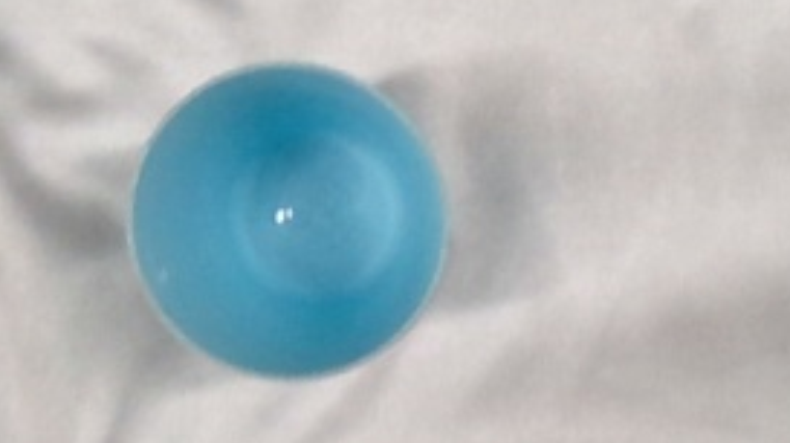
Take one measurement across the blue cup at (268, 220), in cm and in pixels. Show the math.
Physical size ≈ 7.7 cm
Edge pixels: (131, 220), (444, 220)
Size in the image = 444 - 131 = 313 px
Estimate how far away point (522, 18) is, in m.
0.348
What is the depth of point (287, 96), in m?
0.303
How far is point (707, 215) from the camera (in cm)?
35.3
